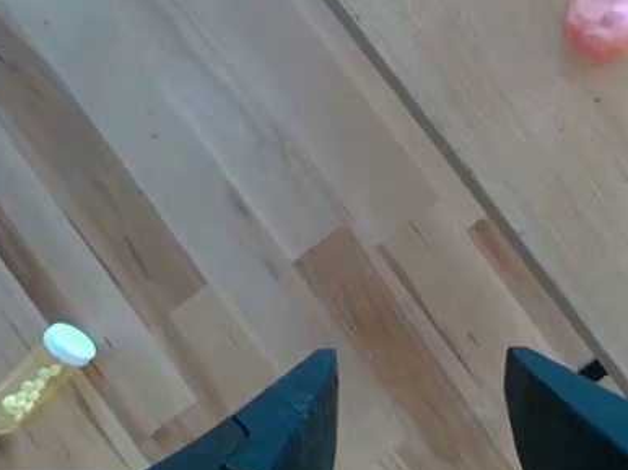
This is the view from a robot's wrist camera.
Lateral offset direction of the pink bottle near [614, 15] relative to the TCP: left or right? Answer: Right.
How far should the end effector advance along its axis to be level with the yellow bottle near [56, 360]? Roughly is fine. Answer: About 16 centimeters.
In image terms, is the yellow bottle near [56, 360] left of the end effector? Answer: Yep.
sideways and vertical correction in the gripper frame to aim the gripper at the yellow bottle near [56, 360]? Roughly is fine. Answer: Left by 19 centimeters, then down by 9 centimeters.
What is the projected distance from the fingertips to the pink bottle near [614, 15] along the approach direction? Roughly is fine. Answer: About 7 centimeters.
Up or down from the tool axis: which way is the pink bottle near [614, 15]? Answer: Up.
